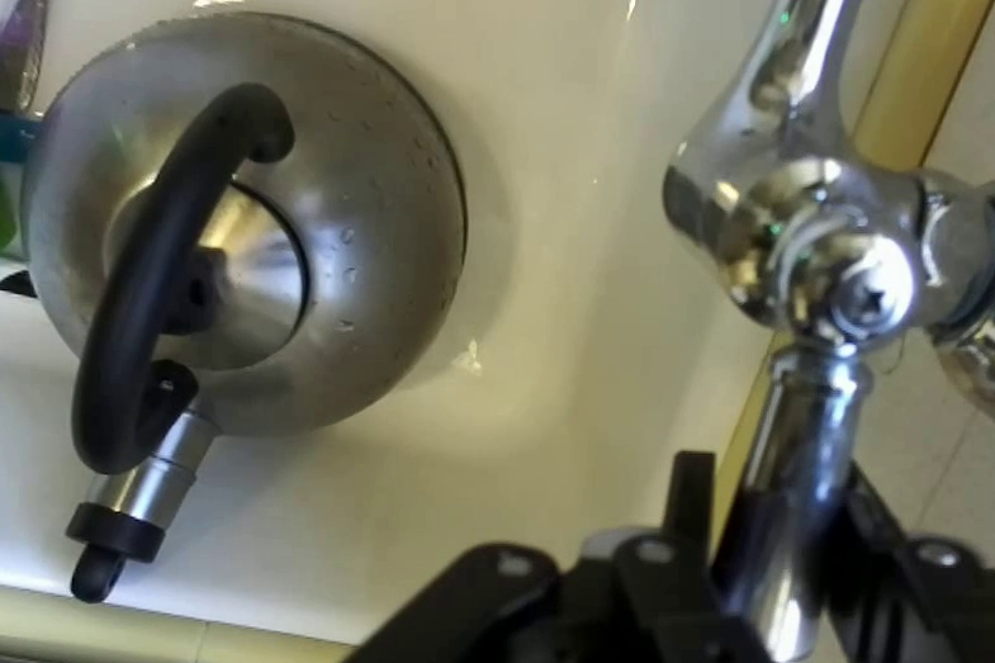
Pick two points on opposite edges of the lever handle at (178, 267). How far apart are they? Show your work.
Real size ≈ 13.4 cm
Opposite edges: (99, 471), (250, 84)
Apparent size = √((250 - 99)² + (471 - 84)²) = 415 px
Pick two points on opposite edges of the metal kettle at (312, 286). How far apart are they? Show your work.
Real size ≈ 17.3 cm
Opposite edges: (52, 321), (462, 266)
Apparent size = √((462 - 52)² + (321 - 266)²) = 414 px
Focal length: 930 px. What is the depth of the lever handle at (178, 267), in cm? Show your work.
Distance from the camera = focal length · real size / apparent size = 930 · 13.4 / 415 = 30.0 cm
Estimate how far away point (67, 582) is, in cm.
38.6
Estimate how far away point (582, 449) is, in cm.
48.8
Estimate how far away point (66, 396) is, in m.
0.471
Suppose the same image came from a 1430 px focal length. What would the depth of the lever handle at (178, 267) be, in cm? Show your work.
Distance from the camera = focal length · real size / apparent size = 1430 · 13.4 / 415 = 46.2 cm
